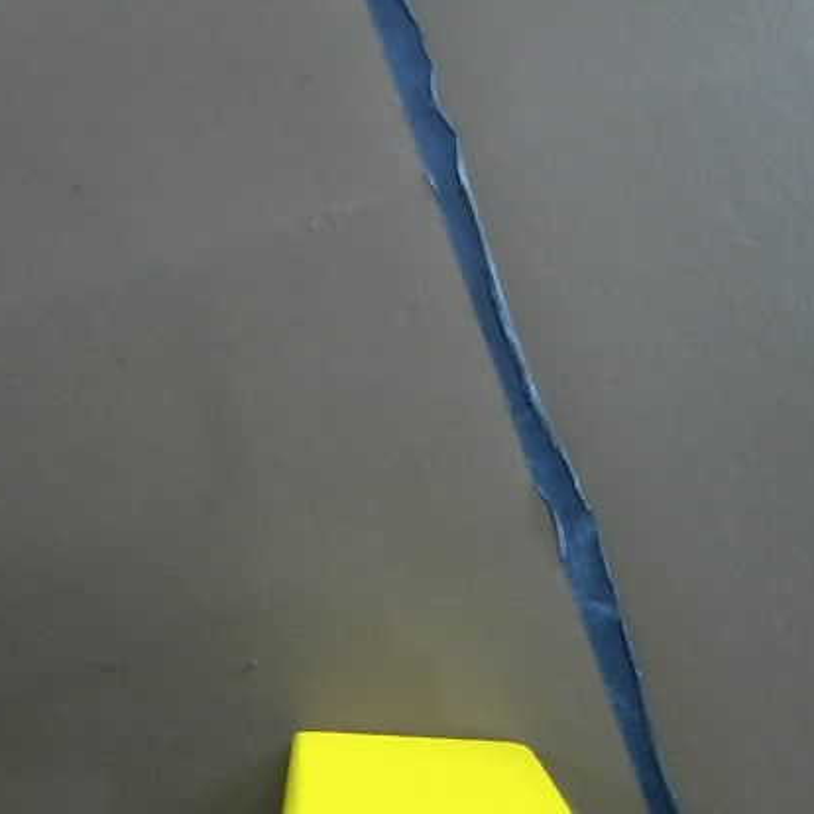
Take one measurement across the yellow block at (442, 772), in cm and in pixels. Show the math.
True span ≈ 5.0 cm
Endpoints: (290, 772), (545, 772)
Apparent span = 545 − 290 = 255 px
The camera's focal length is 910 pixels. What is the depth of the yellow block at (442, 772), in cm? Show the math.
Depth = focal length × true span ÷ apparent span = 910 × 5.0 ÷ 255 = 17.8 cm
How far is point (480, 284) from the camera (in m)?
0.202
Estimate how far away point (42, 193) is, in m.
0.201
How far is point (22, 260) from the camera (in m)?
0.200
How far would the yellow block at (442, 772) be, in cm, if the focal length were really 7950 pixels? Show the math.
Depth = focal length × true span ÷ apparent span = 7950 × 5.0 ÷ 255 = 155.9 cm
